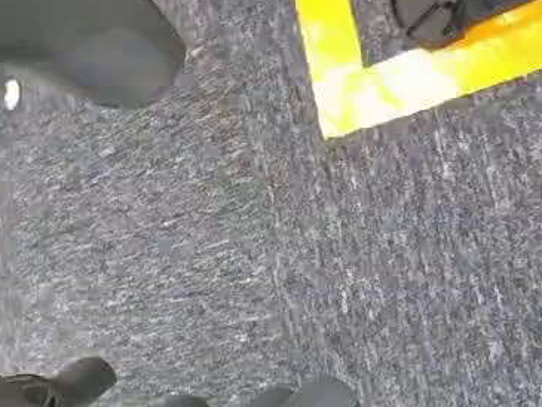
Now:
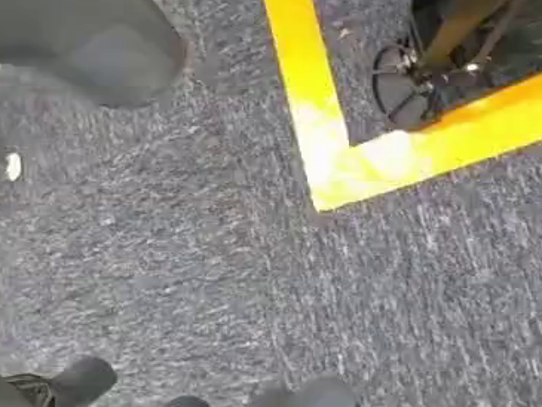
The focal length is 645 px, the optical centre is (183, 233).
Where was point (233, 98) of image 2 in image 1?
[240, 17]
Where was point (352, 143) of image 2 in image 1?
[366, 63]
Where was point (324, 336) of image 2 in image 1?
[328, 272]
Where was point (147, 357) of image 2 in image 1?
[144, 293]
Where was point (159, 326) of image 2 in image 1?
[157, 260]
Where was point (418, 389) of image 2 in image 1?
[425, 330]
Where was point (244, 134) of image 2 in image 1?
[250, 56]
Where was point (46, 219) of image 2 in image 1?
[45, 149]
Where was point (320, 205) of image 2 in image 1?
[328, 132]
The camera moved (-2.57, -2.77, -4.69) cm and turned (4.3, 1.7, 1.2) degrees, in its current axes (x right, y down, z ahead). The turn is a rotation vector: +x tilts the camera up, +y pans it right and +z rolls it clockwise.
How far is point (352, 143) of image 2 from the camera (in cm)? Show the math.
Match in image 1: (366, 63)
Lens distortion: small
Without the rotation = (366, 63) rotated by (-4.3, -1.7, -1.2) degrees = (340, 111)
Shift in y = 111 - 143 = -32 px
Pixels from centre = 111 - 233 = -122 px
Depth = (focal length · move down - pixels from centre · move ahead) / shift = (645 · (-2.77) - (-122) · (-4.69)) / (-32) = (-1786.65 - 572.18) / (-32) = -2358.83 / (-32) = 73.7 cm
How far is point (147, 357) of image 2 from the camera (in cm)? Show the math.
Match in image 1: (144, 293)
Lens distortion: small
Without the rotation = (144, 293) rotated by (-4.3, -1.7, -1.2) degrees = (126, 343)
Shift in x = 126 - 147 = -21 px
Pixels from centre = 126 - 183 = -57 px
Depth = (focal length · move right - pixels from centre · move ahead) / shift = (645 · (-2.57) - (-57) · (-4.69)) / (-21) = (-1657.65 - 267.33) / (-21) = -1924.98 / (-21) = 91.7 cm
